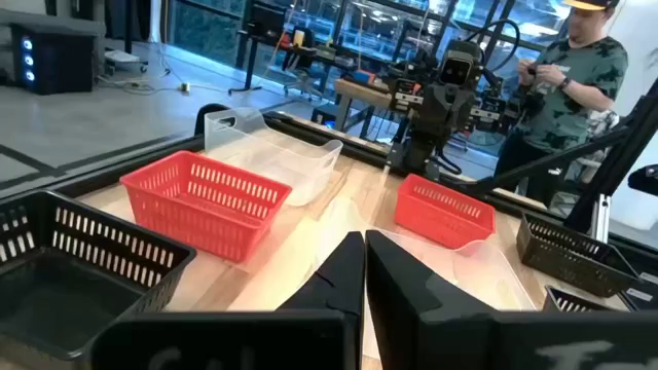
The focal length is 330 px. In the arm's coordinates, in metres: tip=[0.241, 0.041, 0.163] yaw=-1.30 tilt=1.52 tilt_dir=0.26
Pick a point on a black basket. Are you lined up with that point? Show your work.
Black basket: at (93, 268)
Spot straight below the gripper: below the picture
Error right in the picture: about -0.178 m
Error up in the picture: about 0.144 m
Picture right, in the arm's axes = (cos(yaw), sin(yaw)) = (cos(-1.30), sin(-1.30)) = (0.267, -0.964)
Picture up, in the arm's axes = (-sin(yaw), cos(yaw)) = (0.964, 0.267)
Move = error right * picture right + error up * picture up = -0.178 * (0.267, -0.964) + 0.144 * (0.964, 0.267) = (0.091, 0.210) m
Target = tip + move = (0.241, 0.041) + (0.091, 0.210) = (0.332, 0.251) m
Distance to move = sqrt(0.091^2 + 0.210^2) = 0.229 m
Lined up (within 0.02 m)? 0.229 >= 0.02, so no
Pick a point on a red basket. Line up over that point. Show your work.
Red basket: at (181, 207)
Spot straight below the gripper: below the picture
Error right in the picture: about -0.130 m
Error up in the picture: about 0.202 m
Picture right, in the arm's axes = (cos(yaw), sin(yaw)) = (cos(-1.30), sin(-1.30)) = (0.267, -0.964)
Picture up, in the arm's axes = (-sin(yaw), cos(yaw)) = (0.964, 0.267)
Move = error right * picture right + error up * picture up = -0.130 * (0.267, -0.964) + 0.202 * (0.964, 0.267) = (0.160, 0.179) m
Target = tip + move = (0.241, 0.041) + (0.160, 0.179) = (0.401, 0.220) m
Distance to move = sqrt(0.160^2 + 0.179^2) = 0.240 m
Lined up before the move (within 0.02 m)? 0.240 >= 0.02, so no
